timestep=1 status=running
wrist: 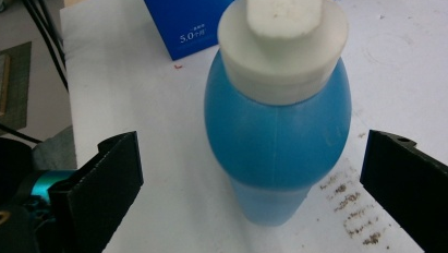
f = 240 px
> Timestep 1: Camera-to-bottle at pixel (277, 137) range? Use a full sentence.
Looking through the camera, the bottle at pixel (277, 137) is about 6.8cm away.
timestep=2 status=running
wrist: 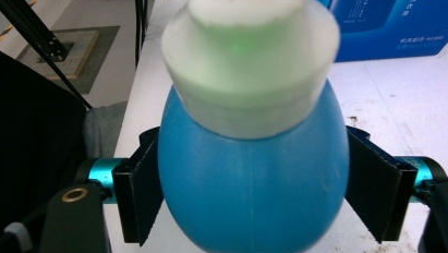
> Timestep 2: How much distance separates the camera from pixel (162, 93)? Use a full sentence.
The depth of pixel (162, 93) is 29.6cm.
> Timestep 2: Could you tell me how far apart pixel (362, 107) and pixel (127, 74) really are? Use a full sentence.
Going straight from pixel (362, 107) to pixel (127, 74) covers 127.1cm.
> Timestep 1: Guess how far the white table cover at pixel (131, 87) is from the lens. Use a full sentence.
Seen from the camera, the white table cover at pixel (131, 87) lies at a depth of 29.9cm.
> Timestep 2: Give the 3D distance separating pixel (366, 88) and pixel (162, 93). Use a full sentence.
The real-world distance between pixel (366, 88) and pixel (162, 93) is approximately 24.1cm.
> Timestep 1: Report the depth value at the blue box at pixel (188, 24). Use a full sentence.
From where the picture was taken, the blue box at pixel (188, 24) is about 26.9cm away.
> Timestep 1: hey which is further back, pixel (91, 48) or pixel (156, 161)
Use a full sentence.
In terms of distance to the camera, between pixel (91, 48) and pixel (156, 161) the larger belongs to pixel (91, 48).
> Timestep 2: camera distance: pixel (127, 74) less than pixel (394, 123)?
Nope.
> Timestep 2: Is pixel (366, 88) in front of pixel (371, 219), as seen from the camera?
Nope.
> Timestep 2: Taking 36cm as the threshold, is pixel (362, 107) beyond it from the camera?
Nope.
